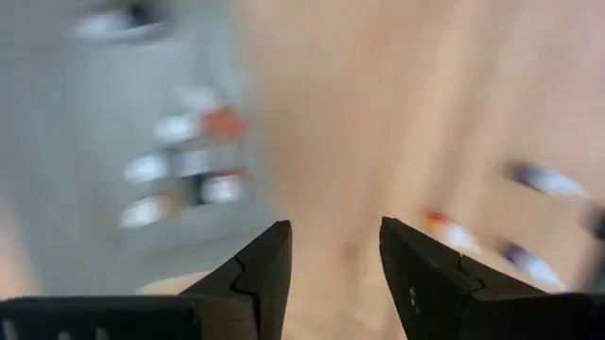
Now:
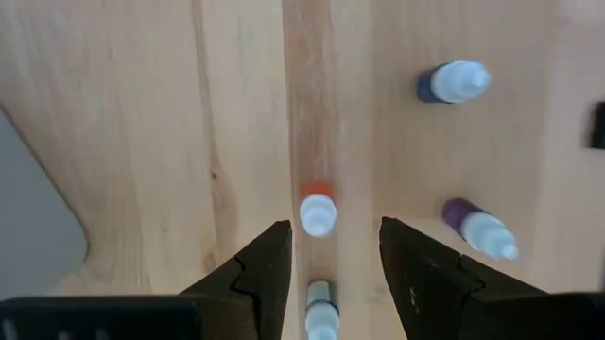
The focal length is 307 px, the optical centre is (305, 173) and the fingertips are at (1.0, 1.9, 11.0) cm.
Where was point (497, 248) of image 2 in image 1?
[538, 273]
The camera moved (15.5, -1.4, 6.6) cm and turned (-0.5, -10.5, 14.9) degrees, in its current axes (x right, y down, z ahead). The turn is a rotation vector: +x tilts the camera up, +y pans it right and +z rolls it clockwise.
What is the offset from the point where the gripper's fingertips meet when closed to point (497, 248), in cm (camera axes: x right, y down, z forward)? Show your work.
Match in image 1: (538, 273)
Lens distortion: small
Without the rotation = (538, 273) rotated by (0.5, 10.5, -14.9) degrees = (664, 206)
Disparity in x = 664 - 497 = 167 px
Pixels from centre = 664 - 305 = 359 px
Depth = (focal length * move right - pixels from centre * move ahead) / disparity = (307 * 15.5 - 359 * 6.6) / 167 = (4758.5 - 2369.4) / 167 = 2389.1 / 167 = 14.3 cm
Right of the camera ~ 9.1 cm
Down from the camera ~ 3.6 cm
Offset = (right, down, depth) - fingertips = (9.1, 3.6, 14.3) - (1.0, 1.9, 11.0) = (8.1, 1.7, 3.3) cm
Between the fingers? no
